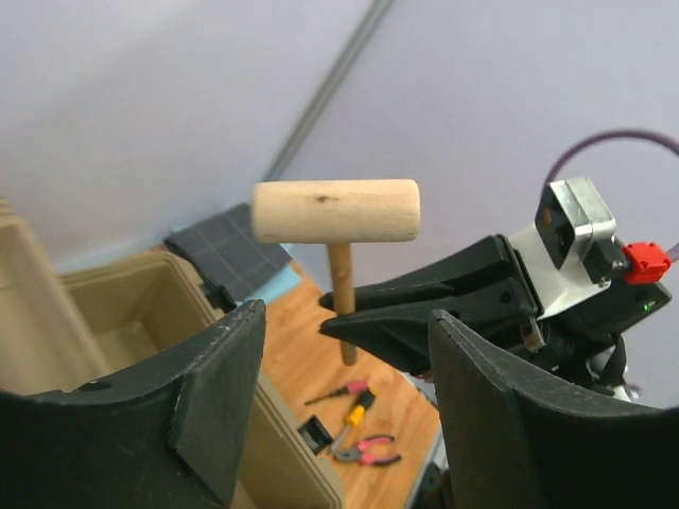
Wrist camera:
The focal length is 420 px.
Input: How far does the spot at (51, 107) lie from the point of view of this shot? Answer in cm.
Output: The camera is 47.4 centimeters from the spot at (51, 107).
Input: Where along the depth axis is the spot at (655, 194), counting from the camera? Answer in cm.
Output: Roughly 72.9 centimeters.
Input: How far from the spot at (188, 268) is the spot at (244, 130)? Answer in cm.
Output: Just about 33.5 centimeters.
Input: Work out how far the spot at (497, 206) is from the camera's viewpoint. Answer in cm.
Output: 86.4 centimeters from the camera.
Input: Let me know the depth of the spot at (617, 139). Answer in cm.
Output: About 72.9 centimeters.
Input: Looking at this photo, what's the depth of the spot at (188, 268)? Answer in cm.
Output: It's roughly 63.6 centimeters from the lens.
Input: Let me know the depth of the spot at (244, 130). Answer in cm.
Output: Looks like 82.8 centimeters.
